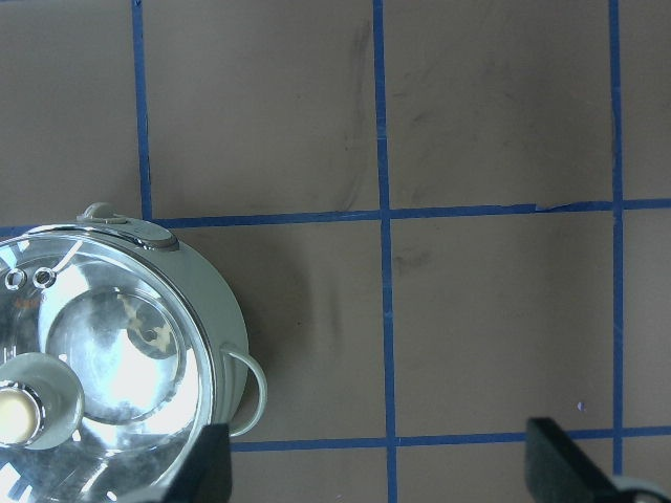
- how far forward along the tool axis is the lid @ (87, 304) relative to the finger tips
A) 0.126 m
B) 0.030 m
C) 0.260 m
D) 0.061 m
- C) 0.260 m
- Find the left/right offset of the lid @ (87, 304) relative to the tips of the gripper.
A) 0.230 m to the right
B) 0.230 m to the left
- B) 0.230 m to the left
